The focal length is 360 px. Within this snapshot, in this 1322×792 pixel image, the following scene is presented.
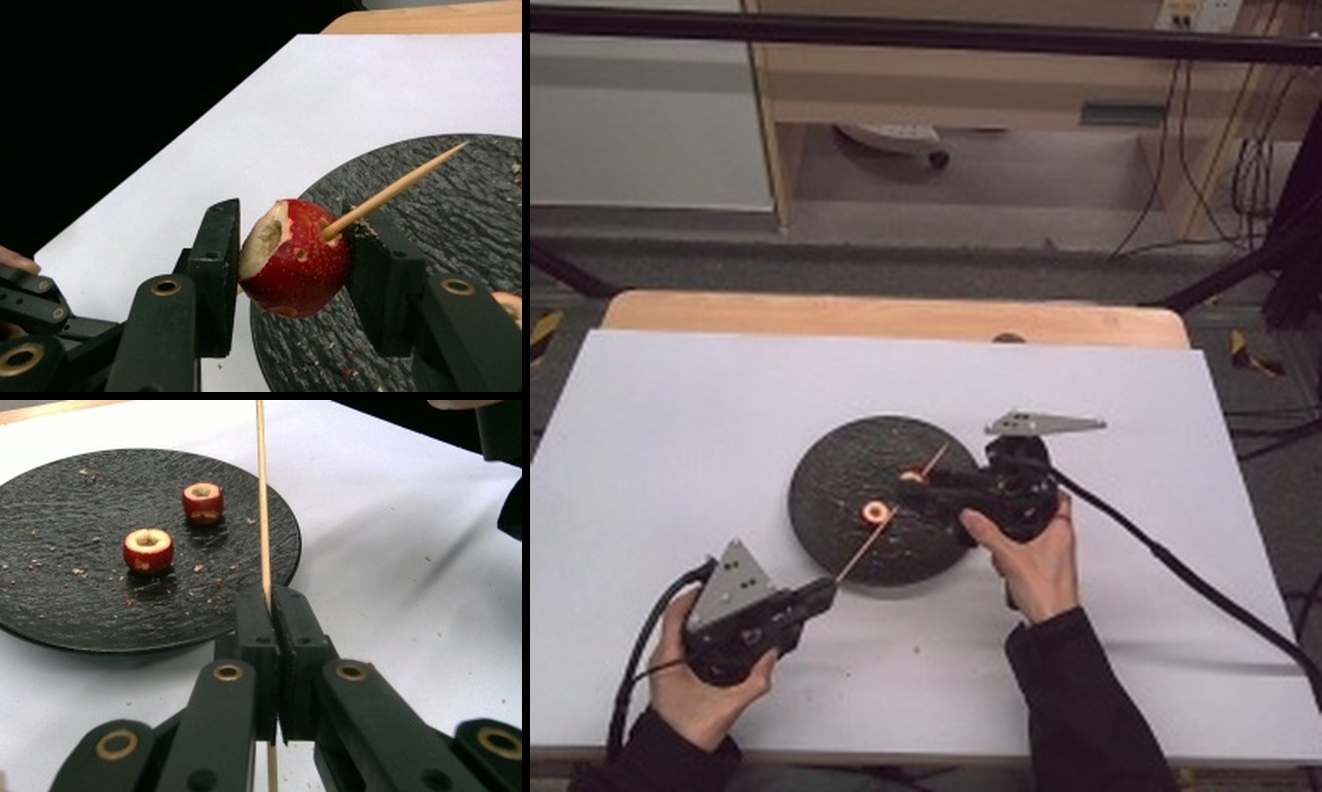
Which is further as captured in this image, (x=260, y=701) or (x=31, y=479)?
(x=31, y=479)

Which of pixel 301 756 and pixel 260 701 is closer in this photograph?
pixel 260 701

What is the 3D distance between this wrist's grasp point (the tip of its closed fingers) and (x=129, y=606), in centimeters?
10.1

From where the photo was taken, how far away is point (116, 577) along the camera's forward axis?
203 millimetres

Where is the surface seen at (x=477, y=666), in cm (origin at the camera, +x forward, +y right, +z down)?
(21.0, 12.1, 4.0)

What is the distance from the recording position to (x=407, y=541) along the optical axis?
11.44 inches

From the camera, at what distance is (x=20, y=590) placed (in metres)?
0.176

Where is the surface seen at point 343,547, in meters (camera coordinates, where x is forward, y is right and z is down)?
(0.274, 0.061, -0.036)

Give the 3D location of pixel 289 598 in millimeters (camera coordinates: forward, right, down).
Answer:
(100, 8, 1)

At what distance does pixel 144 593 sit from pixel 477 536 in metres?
0.273

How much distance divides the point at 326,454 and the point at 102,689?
0.333m

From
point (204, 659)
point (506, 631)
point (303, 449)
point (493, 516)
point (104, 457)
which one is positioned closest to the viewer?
point (204, 659)

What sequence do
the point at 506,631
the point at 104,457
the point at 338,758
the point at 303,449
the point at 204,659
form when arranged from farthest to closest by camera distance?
the point at 303,449
the point at 104,457
the point at 506,631
the point at 204,659
the point at 338,758

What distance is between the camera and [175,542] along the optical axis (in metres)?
0.233

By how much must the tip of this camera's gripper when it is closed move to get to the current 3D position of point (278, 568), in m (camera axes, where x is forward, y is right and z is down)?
(0.099, 0.010, -0.024)

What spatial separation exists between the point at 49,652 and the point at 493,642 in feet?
0.833

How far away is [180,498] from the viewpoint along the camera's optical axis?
10.49 inches

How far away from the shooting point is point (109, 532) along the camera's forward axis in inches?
9.06

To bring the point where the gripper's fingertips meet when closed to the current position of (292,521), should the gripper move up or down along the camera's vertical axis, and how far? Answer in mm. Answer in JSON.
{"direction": "up", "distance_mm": 59}

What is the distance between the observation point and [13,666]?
0.538 ft

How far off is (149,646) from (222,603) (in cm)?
4.9

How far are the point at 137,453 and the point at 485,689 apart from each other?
0.961ft

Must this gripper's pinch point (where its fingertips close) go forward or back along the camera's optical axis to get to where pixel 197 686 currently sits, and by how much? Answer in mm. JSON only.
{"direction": "back", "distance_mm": 47}

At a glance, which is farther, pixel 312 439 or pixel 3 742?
pixel 312 439

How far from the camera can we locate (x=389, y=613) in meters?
0.231

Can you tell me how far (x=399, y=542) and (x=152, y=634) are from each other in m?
0.209

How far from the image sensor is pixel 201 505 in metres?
0.239
